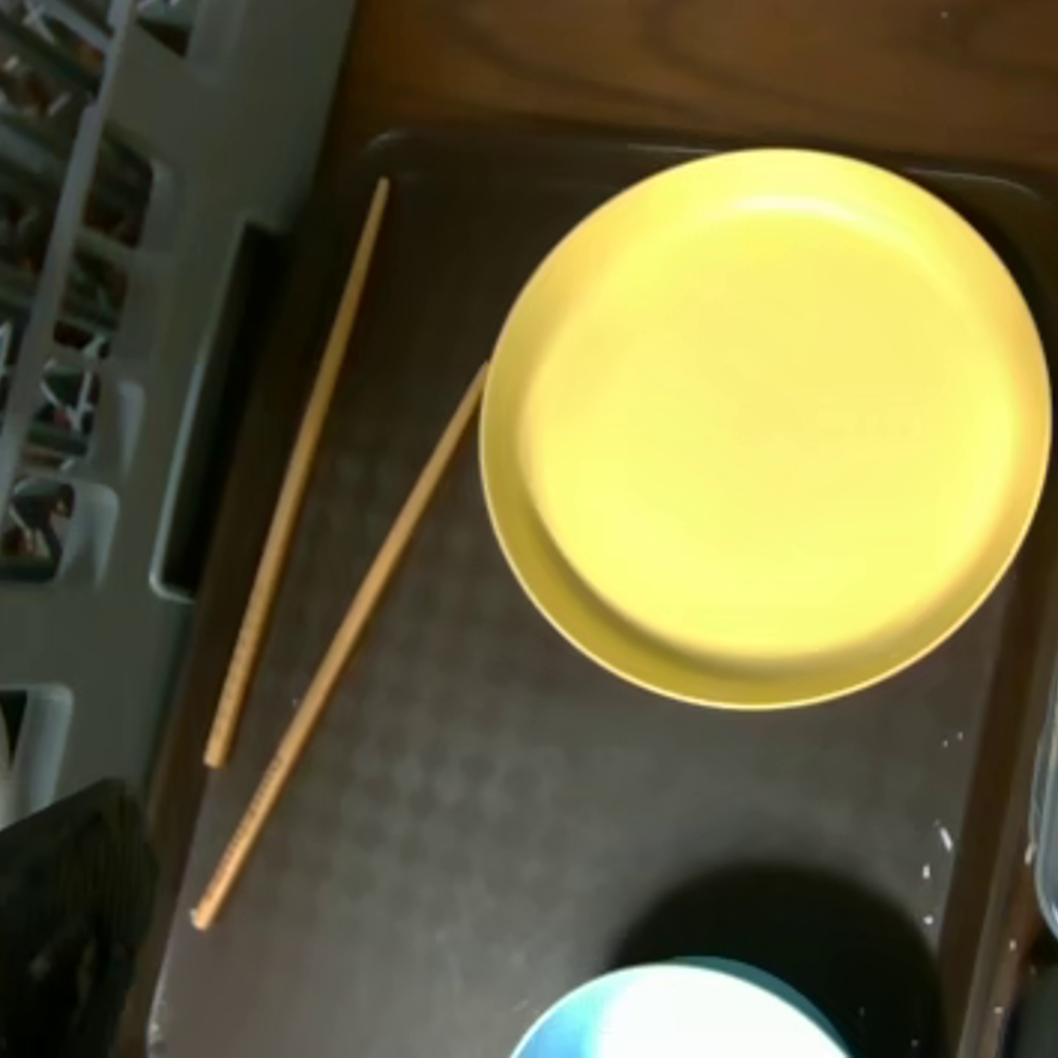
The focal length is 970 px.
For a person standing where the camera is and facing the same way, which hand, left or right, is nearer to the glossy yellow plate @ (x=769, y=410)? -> Right.
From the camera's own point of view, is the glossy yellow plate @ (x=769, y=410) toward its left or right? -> Right.
